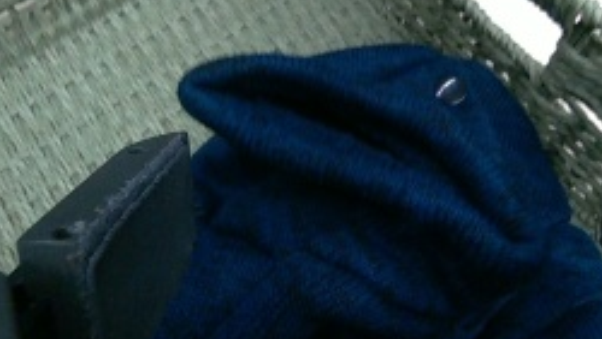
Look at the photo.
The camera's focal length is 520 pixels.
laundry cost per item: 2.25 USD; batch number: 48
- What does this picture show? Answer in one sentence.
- A crumpled dark blue piece of clothing with a shiny button rests on a woven, wicker-like surface, with part of a dark gripper at the left.
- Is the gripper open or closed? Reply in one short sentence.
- Only one dark finger can be seen, so it isn't clear whether the gripper is open or closed.
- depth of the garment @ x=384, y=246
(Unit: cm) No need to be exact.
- 16 centimetres
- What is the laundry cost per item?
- 2.25 USD
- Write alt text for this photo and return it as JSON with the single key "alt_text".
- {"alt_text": "Dark blue knit fabric with a shiny round button lying on a woven surface, with a dark gripper finger at the left"}
